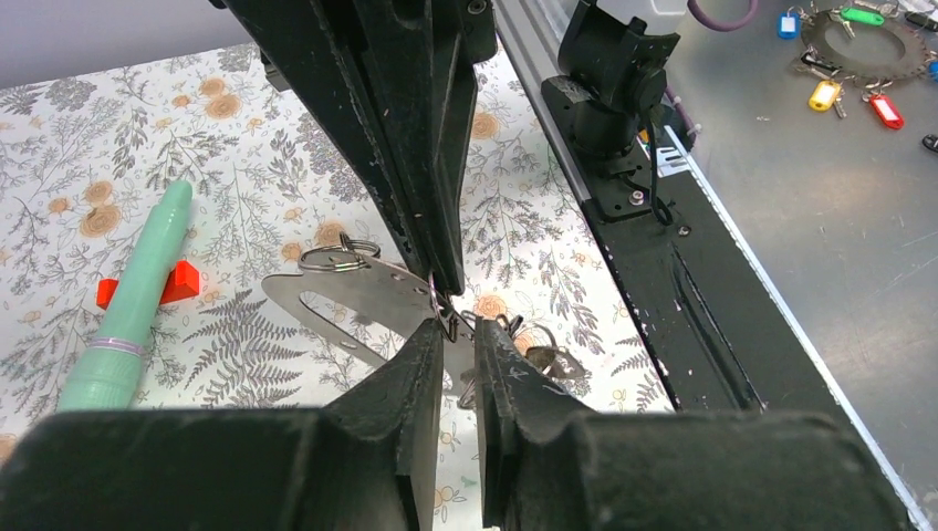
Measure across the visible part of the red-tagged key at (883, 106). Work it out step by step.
Actual size: about 4.5 cm
Endpoints: (876, 95), (898, 128)
Size in pixels = sqrt((898 - 876)^2 + (128 - 95)^2) = 40 px
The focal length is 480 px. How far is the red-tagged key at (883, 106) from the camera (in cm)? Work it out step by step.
Depth = focal length * actual size / size in pixels = 480 * 4.5 / 40 = 54.0 cm
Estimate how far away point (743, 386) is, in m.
0.38
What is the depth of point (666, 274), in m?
0.43
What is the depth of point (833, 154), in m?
0.49
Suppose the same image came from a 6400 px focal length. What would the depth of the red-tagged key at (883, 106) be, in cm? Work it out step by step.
Depth = focal length * actual size / size in pixels = 6400 * 4.5 / 40 = 720.0 cm
